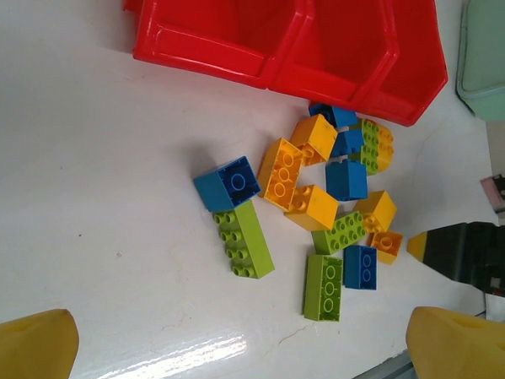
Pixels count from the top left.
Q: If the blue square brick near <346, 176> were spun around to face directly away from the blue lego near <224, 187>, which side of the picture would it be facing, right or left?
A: right
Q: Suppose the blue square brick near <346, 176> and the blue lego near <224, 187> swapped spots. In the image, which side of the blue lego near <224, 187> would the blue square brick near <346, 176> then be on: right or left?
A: left
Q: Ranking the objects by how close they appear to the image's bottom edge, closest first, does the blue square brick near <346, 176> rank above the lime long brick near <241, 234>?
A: no
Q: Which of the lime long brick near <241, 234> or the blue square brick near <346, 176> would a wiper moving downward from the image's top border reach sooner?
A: the blue square brick
